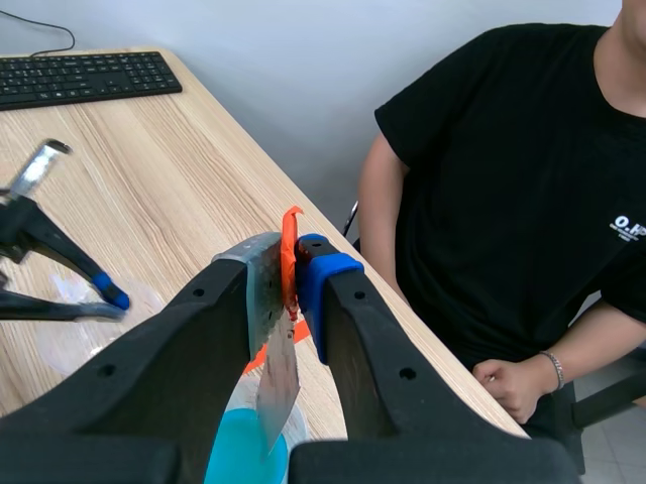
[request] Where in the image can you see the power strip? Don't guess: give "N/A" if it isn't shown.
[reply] N/A
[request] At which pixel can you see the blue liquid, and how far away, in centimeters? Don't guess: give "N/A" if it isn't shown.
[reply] (240, 454), 35.0 centimetres
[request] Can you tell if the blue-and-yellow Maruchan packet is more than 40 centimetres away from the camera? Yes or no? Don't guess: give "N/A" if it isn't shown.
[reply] N/A
